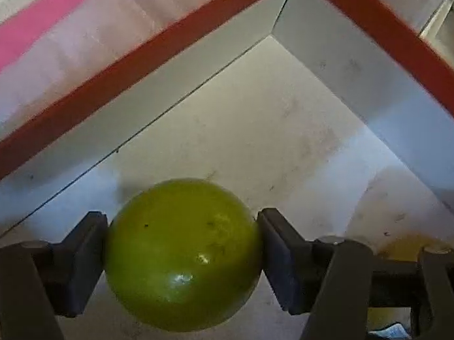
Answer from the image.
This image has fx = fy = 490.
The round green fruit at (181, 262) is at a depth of 12 cm.
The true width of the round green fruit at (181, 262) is 4 cm.
